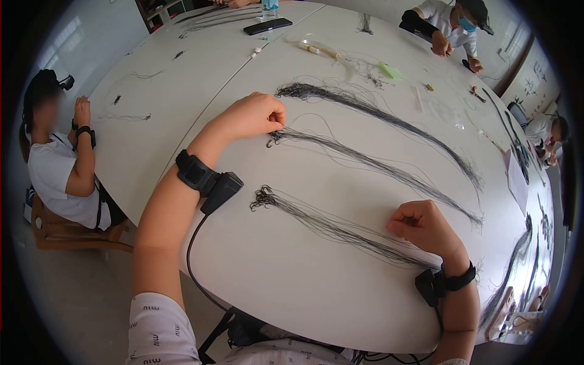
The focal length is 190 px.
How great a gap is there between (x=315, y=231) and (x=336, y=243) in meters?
0.035

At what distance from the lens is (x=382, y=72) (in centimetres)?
37.6

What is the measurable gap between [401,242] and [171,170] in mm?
356

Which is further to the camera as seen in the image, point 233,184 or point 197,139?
point 233,184

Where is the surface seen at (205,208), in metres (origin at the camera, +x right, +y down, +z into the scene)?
(-0.123, 0.035, 0.243)

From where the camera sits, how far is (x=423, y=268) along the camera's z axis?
0.228m

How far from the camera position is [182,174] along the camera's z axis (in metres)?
0.204

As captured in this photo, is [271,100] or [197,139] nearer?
[197,139]

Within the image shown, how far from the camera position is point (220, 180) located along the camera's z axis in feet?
0.791

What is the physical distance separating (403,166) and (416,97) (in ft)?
0.720

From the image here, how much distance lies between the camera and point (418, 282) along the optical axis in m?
0.206

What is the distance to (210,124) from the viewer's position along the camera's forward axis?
0.218m

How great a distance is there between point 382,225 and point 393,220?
23mm

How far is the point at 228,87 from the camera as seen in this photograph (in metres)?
0.366

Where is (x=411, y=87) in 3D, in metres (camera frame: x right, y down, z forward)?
(0.312, -0.248, 0.360)

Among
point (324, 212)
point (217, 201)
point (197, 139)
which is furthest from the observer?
point (324, 212)

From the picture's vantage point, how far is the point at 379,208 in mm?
271

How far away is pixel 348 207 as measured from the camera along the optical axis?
0.272 m

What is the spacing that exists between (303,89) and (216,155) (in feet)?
0.770

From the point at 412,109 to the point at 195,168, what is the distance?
439mm

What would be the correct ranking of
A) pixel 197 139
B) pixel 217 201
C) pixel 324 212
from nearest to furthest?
pixel 197 139, pixel 217 201, pixel 324 212

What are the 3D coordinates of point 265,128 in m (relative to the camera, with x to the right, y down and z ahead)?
(-0.038, -0.082, 0.266)
